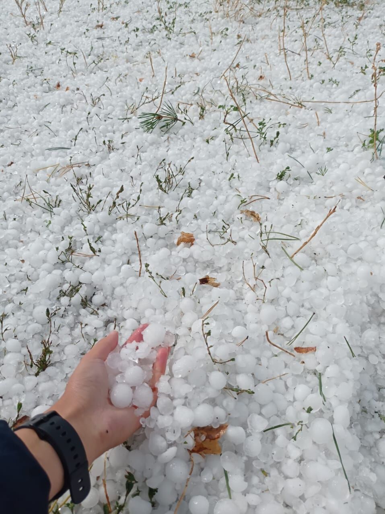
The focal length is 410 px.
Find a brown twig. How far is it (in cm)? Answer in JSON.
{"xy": [375, 98], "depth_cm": 66.6}
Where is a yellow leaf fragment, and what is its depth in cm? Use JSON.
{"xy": [208, 440], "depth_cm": 42.4}
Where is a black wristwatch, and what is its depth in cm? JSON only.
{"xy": [64, 451], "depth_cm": 36.2}
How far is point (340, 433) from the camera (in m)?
0.424
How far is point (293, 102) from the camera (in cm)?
80.1
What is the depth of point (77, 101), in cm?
82.3
